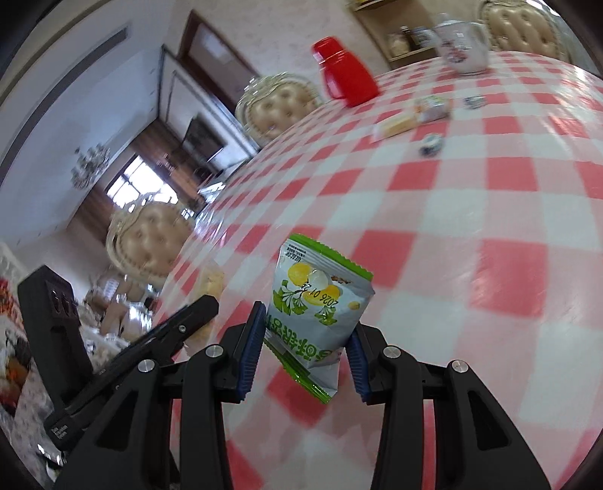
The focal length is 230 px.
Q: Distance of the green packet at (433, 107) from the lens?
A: 25.8 centimetres.
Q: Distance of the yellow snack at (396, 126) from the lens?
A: 30.6 centimetres.
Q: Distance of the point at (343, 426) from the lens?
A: 11.1 centimetres.
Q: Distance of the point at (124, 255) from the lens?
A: 91.3 centimetres.
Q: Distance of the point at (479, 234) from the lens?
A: 13.7 centimetres.
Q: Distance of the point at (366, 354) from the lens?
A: 7.8 centimetres.
